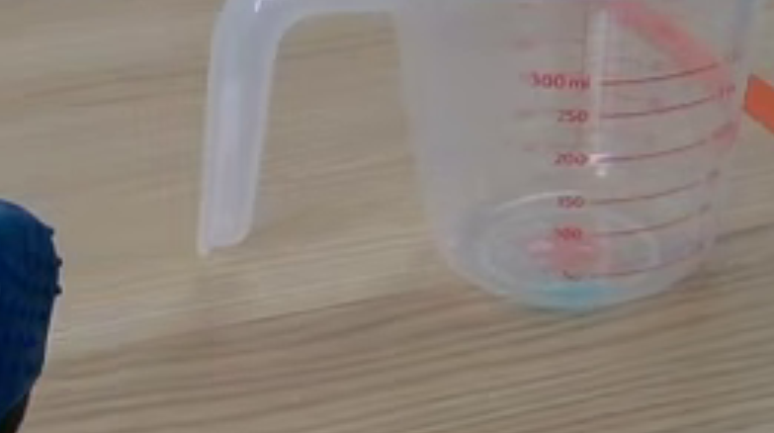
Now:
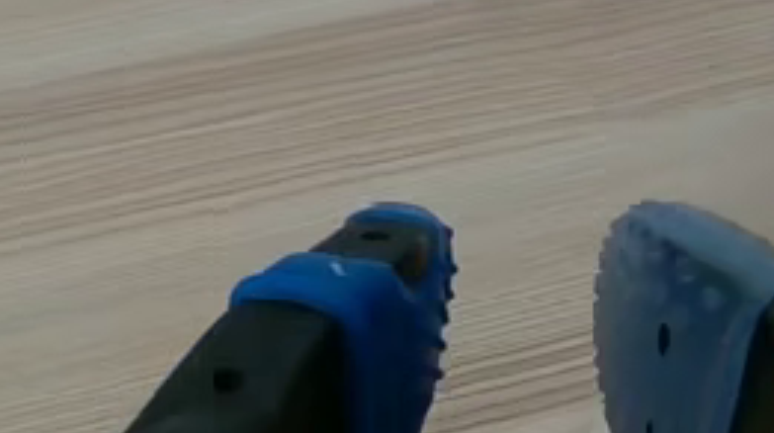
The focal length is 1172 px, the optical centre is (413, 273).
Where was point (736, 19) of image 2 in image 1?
[480, 384]
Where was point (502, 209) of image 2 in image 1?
out of view
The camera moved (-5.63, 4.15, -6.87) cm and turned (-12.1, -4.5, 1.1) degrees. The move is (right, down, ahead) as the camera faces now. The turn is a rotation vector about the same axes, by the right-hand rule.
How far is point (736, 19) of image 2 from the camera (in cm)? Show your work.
In image 1: (480, 384)
Lens distortion: small
Without the rotation = (480, 384) rotated by (12.1, 4.5, -1.1) degrees = (573, 133)
Disparity in x = 573 - 736 = -163 px
Pixels from centre = 573 - 413 = 160 px
Depth = (focal length · move right - pixels from centre · move ahead) / disparity = (1172 · (-5.63) - 160 · (-6.87)) / (-163) = (-6598.36 - (-1099.2)) / (-163) = -5499.16 / (-163) = 33.7 cm
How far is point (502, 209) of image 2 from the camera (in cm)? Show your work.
In image 1: out of view, so can't triangulate
Depth by eye ≈ 28.4 cm
